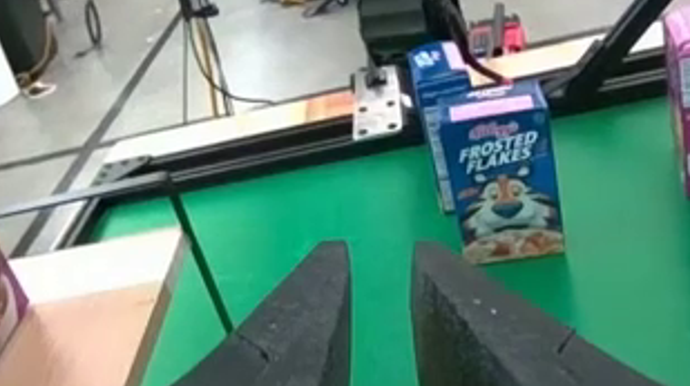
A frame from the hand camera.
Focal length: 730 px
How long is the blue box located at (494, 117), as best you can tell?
0.127 m.
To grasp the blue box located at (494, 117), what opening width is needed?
0.071 m.
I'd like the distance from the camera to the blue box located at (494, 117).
0.480 m.
